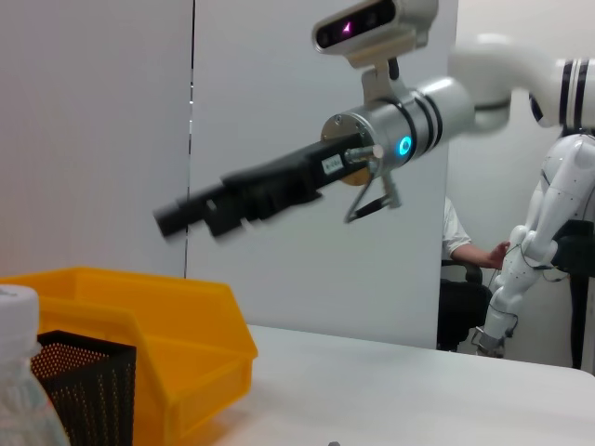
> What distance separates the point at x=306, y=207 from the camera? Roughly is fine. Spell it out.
Thirty-three inches.
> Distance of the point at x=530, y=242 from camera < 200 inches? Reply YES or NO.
YES.
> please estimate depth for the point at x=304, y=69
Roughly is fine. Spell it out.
Thirty-three inches.
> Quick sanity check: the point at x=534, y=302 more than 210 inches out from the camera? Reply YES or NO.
NO.
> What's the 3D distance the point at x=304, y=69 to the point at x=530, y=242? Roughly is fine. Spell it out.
Fifty inches.
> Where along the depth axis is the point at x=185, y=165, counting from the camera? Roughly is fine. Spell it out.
Thirty-five inches.
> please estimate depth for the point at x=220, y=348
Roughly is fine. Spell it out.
Twenty-one inches.
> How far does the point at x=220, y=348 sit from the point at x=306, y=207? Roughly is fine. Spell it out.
Fourteen inches.
